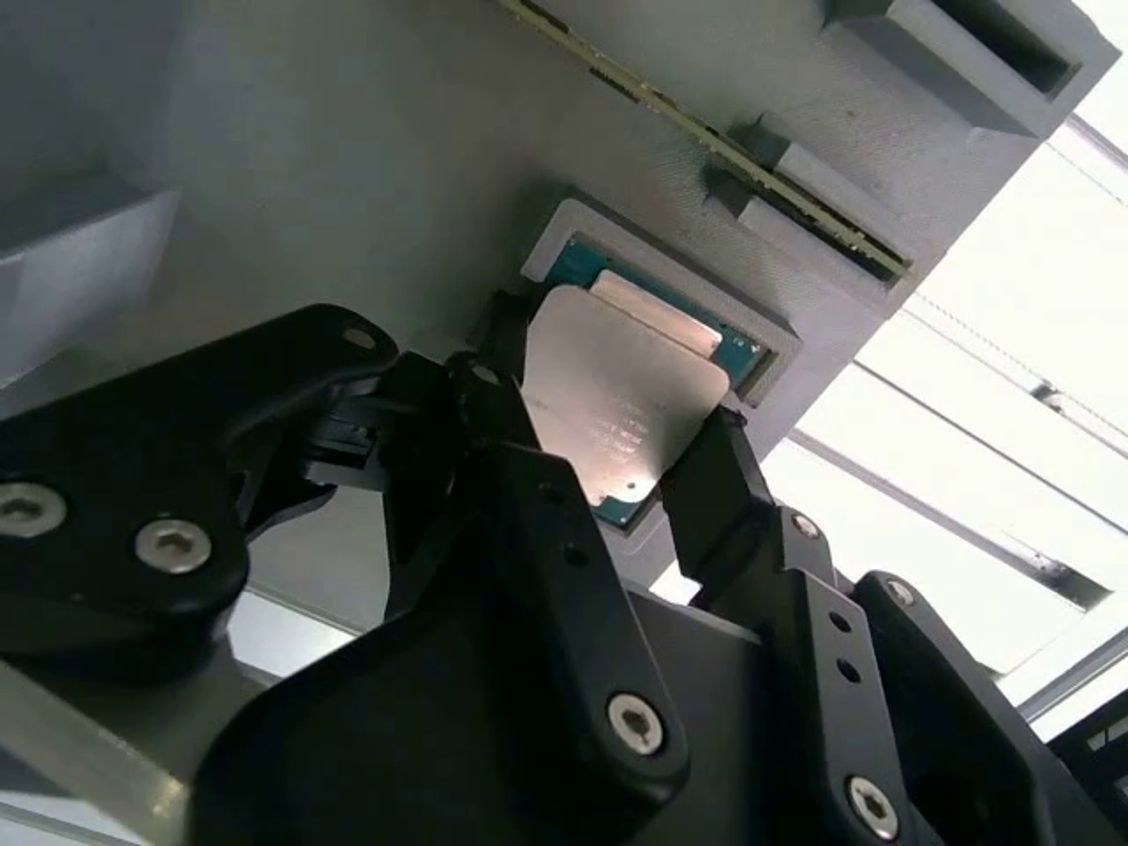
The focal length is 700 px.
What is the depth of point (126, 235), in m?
0.132
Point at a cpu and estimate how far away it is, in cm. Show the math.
Pixel: (626, 415)
Edge pixels: (528, 324), (686, 445)
Size in pixels = √((686 - 528)² + (445 - 324)²) = 199 px
Actual size ≈ 4.2 cm
Distance = focal length · actual size / size in pixels = 700 · 4.2 / 199 = 14.8 cm
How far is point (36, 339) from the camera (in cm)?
11.9
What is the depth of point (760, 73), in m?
0.128
